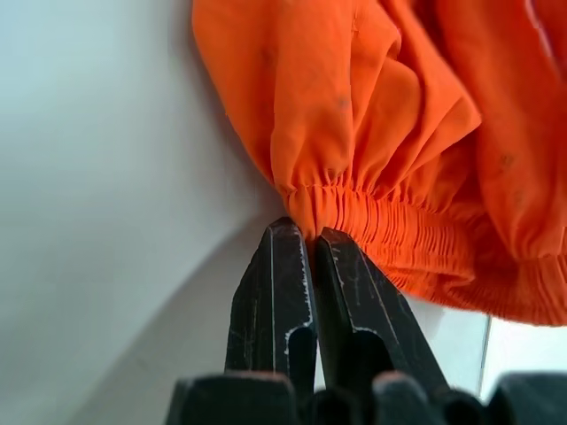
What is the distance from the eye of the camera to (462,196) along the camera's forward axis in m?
0.129

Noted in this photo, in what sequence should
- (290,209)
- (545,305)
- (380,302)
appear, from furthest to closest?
(545,305) > (290,209) > (380,302)

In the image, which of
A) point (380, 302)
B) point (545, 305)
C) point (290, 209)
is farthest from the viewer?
point (545, 305)

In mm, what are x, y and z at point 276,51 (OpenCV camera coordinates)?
(0, -40, 87)

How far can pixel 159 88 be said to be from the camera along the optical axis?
0.291ft

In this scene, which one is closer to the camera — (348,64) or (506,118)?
(348,64)

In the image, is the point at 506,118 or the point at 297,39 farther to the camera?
the point at 506,118

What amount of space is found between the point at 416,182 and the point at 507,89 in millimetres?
47

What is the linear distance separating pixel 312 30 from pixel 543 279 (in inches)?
4.60

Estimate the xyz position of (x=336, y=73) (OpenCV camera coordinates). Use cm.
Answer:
(1.4, -3.3, 8.3)

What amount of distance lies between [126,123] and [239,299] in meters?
0.051

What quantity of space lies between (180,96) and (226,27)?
0.021m

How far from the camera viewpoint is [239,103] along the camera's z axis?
90 mm

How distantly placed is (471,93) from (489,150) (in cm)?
2.1

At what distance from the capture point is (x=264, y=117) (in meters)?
0.092

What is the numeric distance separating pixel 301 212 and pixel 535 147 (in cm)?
9.2

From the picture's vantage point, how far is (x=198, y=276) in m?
0.095

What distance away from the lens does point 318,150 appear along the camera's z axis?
89mm

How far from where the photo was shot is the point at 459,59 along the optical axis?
124 millimetres

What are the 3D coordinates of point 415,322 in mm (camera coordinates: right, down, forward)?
(25, 20, 62)

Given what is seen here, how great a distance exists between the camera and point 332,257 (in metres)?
0.074

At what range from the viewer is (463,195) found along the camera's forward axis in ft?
0.425

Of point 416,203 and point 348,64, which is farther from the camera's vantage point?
point 416,203
